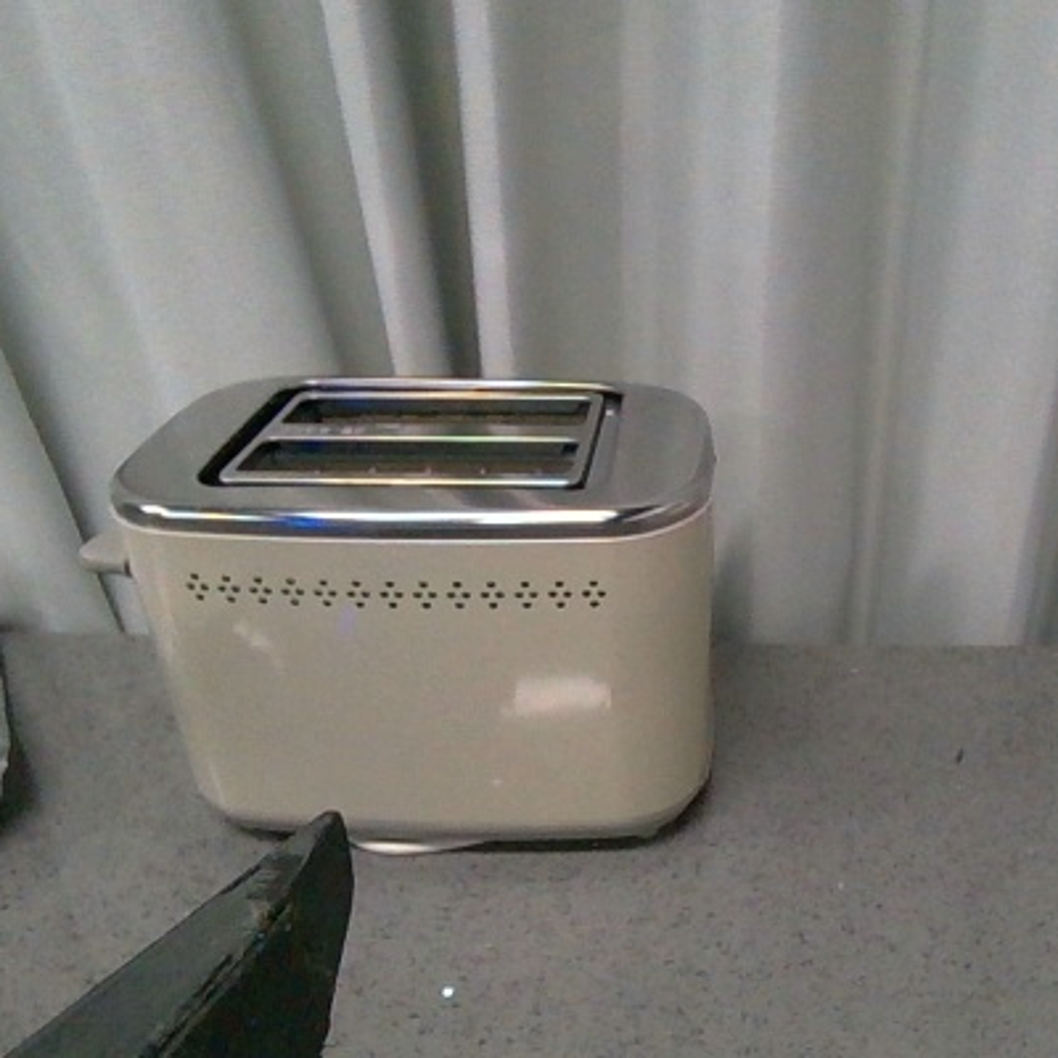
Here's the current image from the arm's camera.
the toaster, width
Measure in millimetres. No need to be exact. Answer in JSON.
=> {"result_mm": 235}
Tell me the distance from the camera to the toaster. Measure in millimetres. No need to be exact. Answer in JSON.
=> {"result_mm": 424}
